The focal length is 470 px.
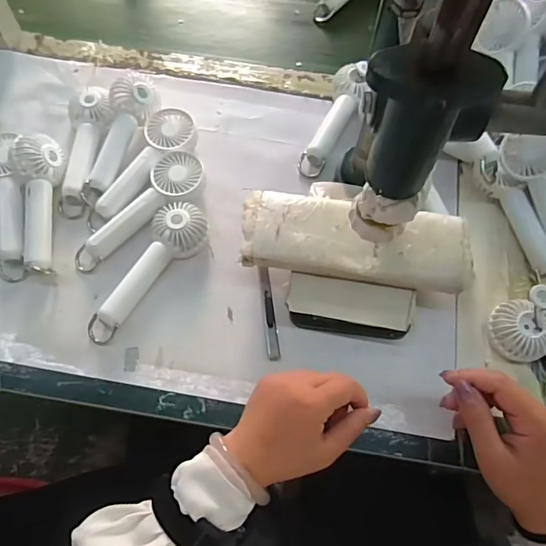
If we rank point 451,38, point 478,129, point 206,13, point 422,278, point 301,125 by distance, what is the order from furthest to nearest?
point 206,13 → point 301,125 → point 422,278 → point 478,129 → point 451,38

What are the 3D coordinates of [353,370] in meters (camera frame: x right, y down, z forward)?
(0.077, 0.093, 0.451)

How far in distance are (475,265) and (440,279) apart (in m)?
0.08

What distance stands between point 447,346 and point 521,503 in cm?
15.2

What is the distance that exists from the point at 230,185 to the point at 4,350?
0.935ft

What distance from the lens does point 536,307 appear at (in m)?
0.44

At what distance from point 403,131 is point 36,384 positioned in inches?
15.24

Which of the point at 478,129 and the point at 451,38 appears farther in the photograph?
the point at 478,129

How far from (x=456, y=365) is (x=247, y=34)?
516 millimetres

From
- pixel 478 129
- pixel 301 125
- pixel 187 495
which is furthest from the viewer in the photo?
pixel 301 125

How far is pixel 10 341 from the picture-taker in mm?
457

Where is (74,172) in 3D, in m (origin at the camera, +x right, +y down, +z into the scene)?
(-0.216, -0.109, 0.513)

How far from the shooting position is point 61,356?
450 mm

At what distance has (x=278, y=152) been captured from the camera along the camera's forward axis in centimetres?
55.6

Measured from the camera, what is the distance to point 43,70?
0.59 metres

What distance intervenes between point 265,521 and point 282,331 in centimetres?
16.6

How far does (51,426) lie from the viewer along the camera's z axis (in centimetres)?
110.2

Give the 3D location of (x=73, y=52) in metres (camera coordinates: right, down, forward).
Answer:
(-0.259, -0.285, 0.610)

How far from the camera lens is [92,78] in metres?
0.59

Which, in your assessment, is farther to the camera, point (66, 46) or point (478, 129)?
point (66, 46)

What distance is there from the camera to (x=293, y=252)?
443 mm

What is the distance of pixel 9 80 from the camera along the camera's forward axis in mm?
584

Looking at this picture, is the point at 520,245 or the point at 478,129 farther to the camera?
the point at 520,245
